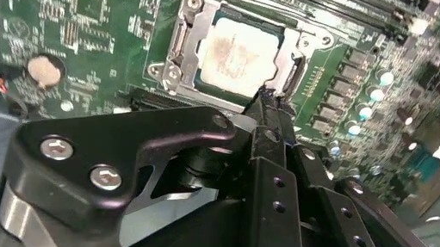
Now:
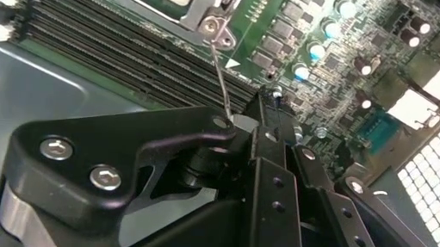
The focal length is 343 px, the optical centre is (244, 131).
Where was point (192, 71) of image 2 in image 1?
hidden
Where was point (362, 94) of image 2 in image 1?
[407, 135]
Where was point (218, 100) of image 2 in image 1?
hidden
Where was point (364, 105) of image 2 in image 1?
[411, 147]
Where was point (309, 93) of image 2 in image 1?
[361, 141]
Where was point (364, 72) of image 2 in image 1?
[407, 122]
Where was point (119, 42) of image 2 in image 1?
hidden
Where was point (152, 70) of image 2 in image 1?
hidden
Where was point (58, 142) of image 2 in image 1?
on the gripper
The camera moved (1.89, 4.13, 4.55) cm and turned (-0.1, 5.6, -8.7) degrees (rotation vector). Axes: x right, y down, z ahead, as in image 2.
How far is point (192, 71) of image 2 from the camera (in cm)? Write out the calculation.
In image 1: hidden, so can't triangulate
Estimated depth ≈ 20.1 cm
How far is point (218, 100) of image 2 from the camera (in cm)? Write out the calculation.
In image 1: hidden, so can't triangulate
Estimated depth ≈ 21.0 cm
